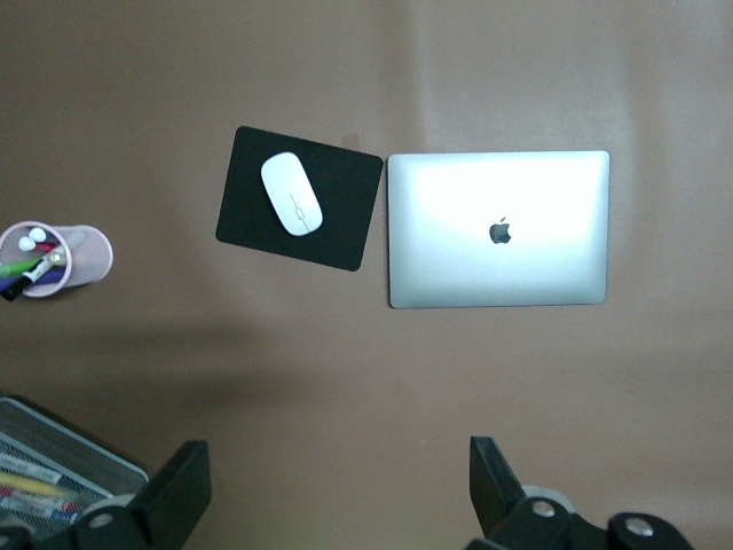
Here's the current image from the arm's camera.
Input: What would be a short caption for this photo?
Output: Desk items on a brown surface, seen from above
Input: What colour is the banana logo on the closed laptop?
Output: It's an apple logo, and it's dark.
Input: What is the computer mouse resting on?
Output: The mouse is on a black mouse pad.
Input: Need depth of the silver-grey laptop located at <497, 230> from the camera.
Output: 61.0 centimetres
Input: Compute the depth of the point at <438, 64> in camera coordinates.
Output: 59.5 centimetres
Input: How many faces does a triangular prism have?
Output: Five
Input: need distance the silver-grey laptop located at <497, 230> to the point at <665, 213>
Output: 23.8 centimetres
